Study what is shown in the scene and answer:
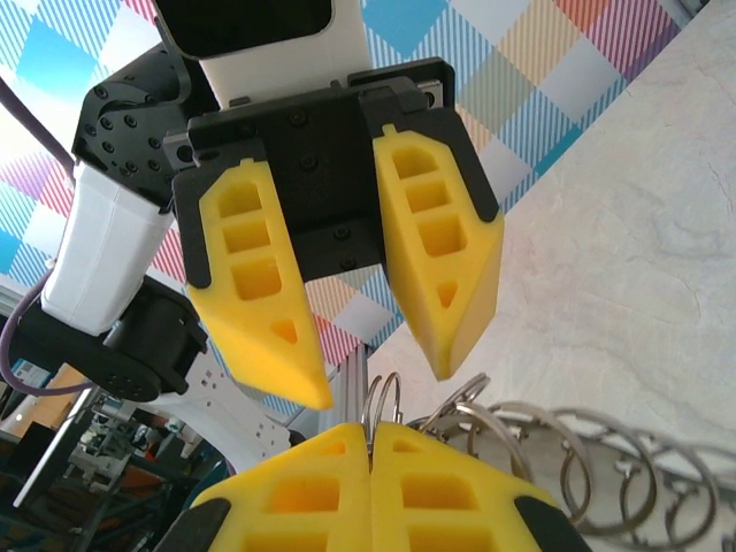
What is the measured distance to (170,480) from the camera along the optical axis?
339.4 cm

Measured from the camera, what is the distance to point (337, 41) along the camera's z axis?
0.140m

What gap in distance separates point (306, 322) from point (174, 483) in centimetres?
390.0

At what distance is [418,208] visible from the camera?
0.120 m

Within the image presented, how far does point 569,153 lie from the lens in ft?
2.067

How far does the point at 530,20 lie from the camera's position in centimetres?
61.6

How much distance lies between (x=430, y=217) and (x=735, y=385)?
1.055 ft

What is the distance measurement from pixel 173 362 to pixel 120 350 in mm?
48

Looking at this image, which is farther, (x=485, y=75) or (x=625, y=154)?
(x=485, y=75)

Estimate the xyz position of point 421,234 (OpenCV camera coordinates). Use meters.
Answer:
(0.015, -0.011, 0.113)

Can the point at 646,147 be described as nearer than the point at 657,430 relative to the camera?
No

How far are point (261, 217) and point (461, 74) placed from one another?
2.051 feet

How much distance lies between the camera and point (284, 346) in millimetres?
98

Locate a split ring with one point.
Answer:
(385, 397)

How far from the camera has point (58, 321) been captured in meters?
0.366

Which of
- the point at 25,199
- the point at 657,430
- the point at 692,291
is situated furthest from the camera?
the point at 25,199

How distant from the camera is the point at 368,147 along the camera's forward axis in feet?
0.448

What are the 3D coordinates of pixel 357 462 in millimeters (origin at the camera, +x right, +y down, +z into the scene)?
(-1, 30, 73)
